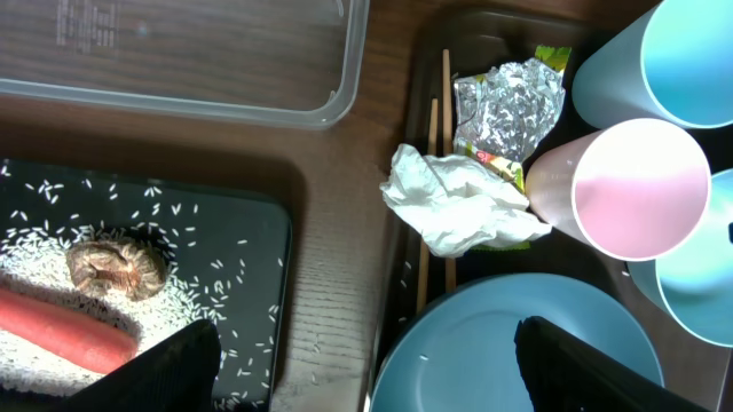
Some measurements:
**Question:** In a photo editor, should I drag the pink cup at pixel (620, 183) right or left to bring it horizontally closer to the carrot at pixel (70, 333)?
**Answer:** left

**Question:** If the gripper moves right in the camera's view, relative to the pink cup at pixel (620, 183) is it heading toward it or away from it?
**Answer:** toward it

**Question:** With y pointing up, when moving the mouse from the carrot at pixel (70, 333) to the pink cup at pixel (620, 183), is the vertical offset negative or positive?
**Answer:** positive

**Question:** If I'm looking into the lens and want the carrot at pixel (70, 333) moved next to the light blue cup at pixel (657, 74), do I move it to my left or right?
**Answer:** left

